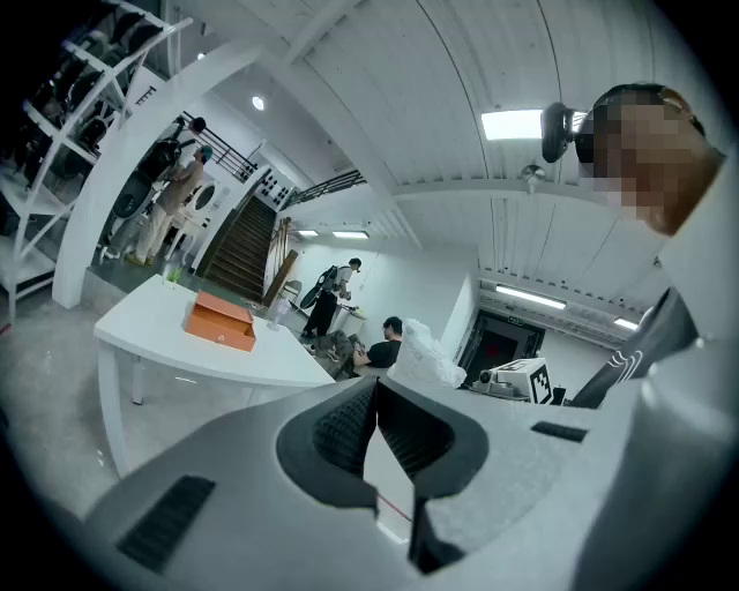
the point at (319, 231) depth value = 492.8 cm
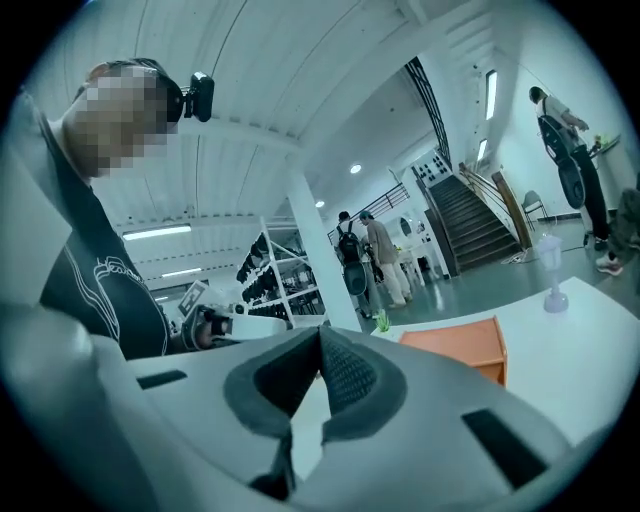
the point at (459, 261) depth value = 221.2 cm
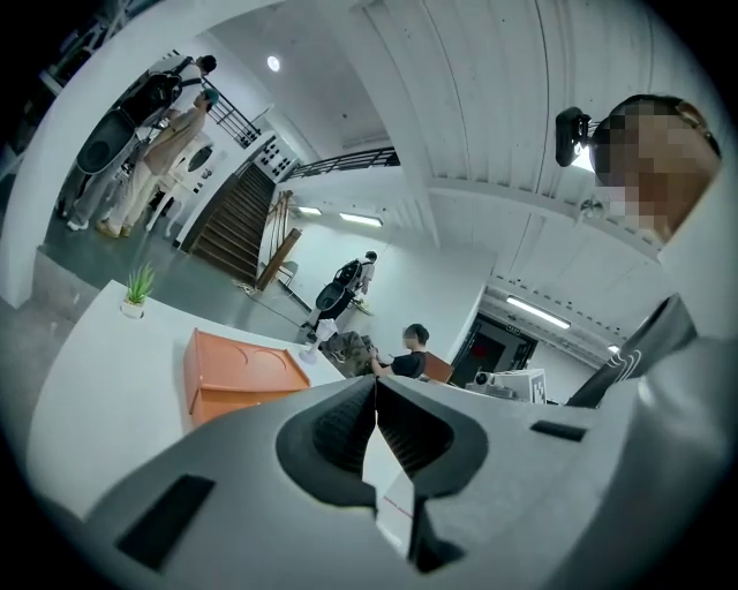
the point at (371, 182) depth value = 249.7 cm
